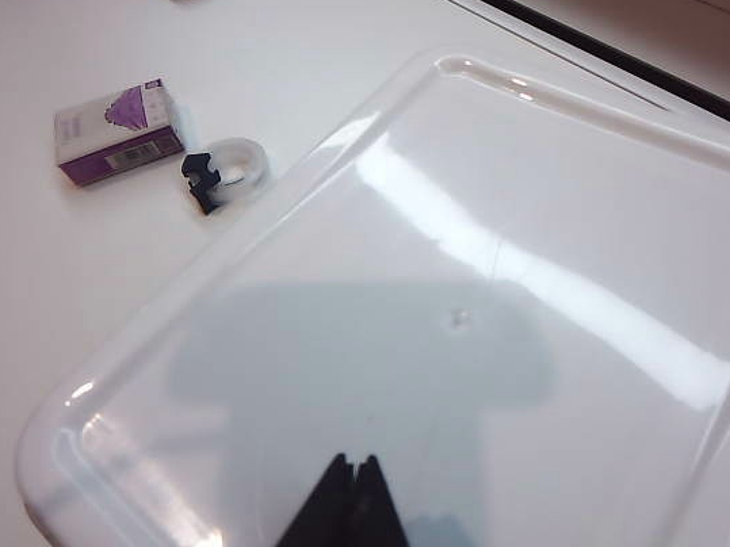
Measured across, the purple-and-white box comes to 74 mm.
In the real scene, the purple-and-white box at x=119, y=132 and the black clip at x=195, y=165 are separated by 59 mm, point to point.
